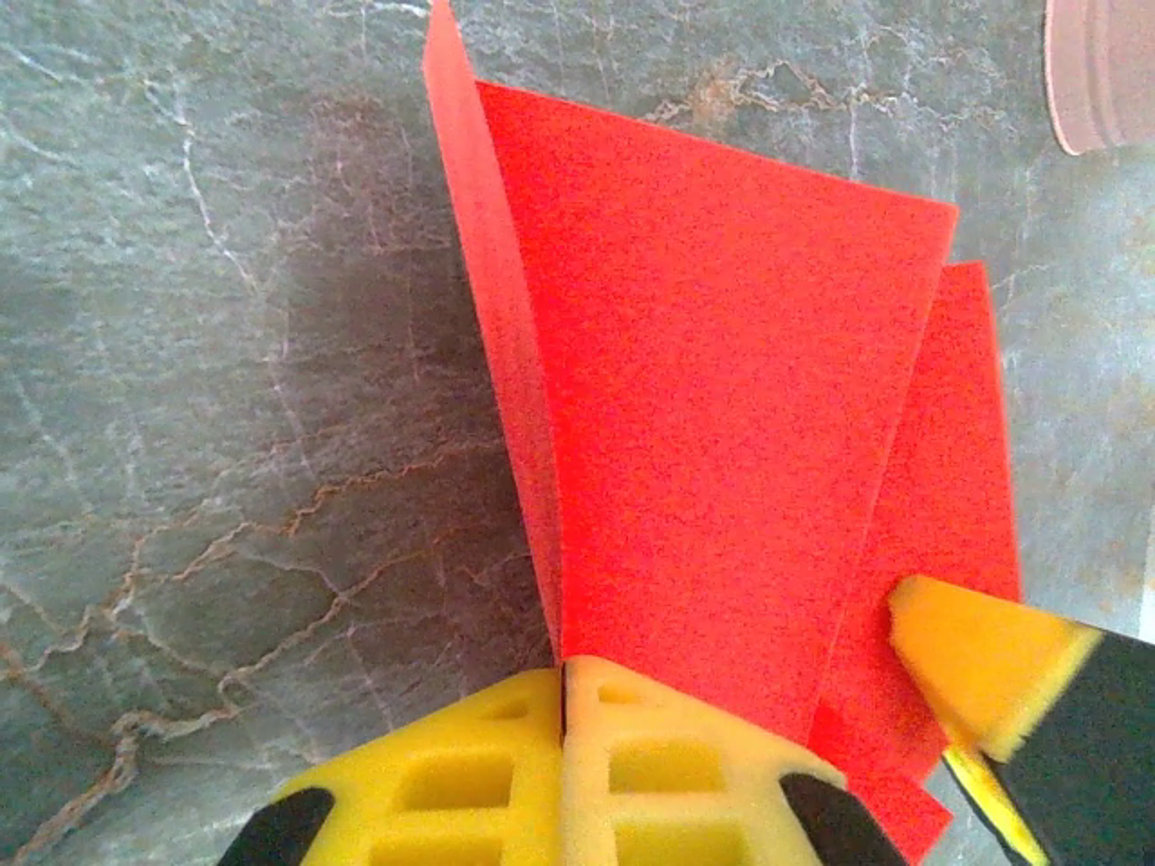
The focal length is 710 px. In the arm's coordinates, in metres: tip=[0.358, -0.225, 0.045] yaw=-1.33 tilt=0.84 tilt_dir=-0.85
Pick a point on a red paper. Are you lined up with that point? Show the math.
Red paper: pixel (944, 518)
Where the gripper would land if it went straight down: (443, 634)
Gap right in the image ~ 0.121 m
Gap up in the image ~ 0.004 m
Image right, in the arm's axes = (cos(yaw), sin(yaw)) = (cos(-1.33), sin(-1.33)) = (0.238, -0.971)
Image up, in the arm's axes = (-sin(yaw), cos(yaw)) = (0.971, 0.238)
Move = gap right * image right + gap up * image up = 0.121 * (0.238, -0.971) + 0.004 * (0.971, 0.238) = (0.033, -0.117) m
Goal = tip + move = (0.358, -0.225) + (0.033, -0.117) = (0.391, -0.342) m
Distance to move = sqrt(0.033**2 + (-0.117)**2) = 0.122 m
Lined up (within 0.02 m)? 0.122 >= 0.02, so no
